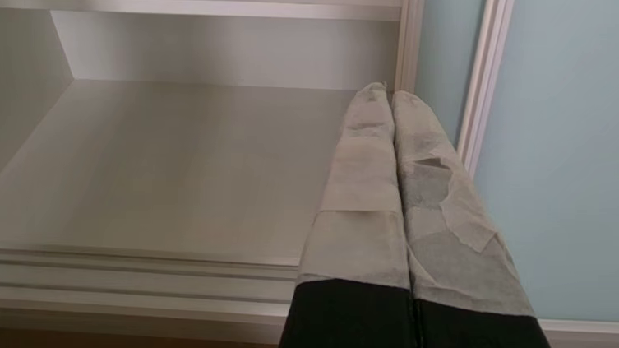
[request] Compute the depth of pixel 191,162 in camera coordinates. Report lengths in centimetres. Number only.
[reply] 98.6
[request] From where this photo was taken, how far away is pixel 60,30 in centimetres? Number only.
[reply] 110.5
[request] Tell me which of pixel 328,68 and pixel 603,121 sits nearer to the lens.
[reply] pixel 603,121
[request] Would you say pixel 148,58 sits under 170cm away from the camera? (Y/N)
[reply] Y
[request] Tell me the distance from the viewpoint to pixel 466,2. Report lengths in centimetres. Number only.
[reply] 42.7
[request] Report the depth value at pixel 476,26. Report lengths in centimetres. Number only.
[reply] 44.1
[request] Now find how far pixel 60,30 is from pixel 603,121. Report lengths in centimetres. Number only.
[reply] 104.1
